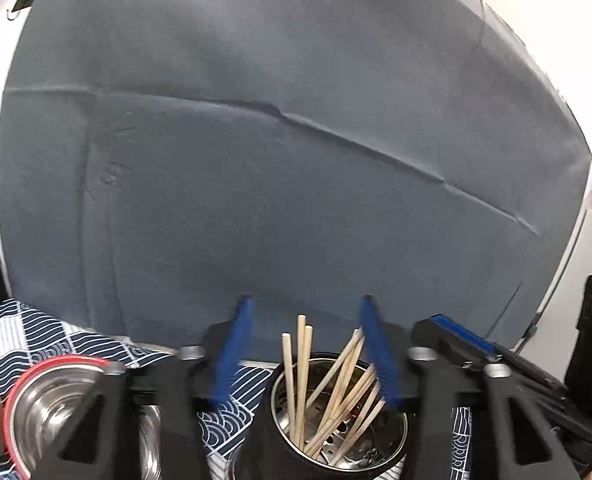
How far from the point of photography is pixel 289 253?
0.290 meters

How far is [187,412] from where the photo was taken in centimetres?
5.5

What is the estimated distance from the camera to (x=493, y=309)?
1.431 ft

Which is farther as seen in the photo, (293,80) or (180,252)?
(180,252)

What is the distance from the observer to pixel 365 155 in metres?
0.261

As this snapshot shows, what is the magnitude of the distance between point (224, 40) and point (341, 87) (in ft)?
0.402

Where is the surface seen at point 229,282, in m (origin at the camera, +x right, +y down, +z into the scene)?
(-0.075, 0.047, 0.291)

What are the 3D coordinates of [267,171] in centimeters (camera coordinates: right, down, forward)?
(-2.8, -6.5, 25.0)

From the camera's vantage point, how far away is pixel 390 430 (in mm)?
153

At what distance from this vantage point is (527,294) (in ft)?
1.513

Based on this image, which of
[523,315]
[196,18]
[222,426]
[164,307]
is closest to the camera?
[196,18]

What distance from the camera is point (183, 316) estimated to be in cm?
30.0

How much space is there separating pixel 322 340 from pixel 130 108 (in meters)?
0.366

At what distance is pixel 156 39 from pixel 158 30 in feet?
0.033

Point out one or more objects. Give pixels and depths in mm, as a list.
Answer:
- creased grey-blue cloth backdrop (287,160): 249 mm

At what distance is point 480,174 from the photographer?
0.298 m

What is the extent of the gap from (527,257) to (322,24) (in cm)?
54.8

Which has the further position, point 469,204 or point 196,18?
point 469,204
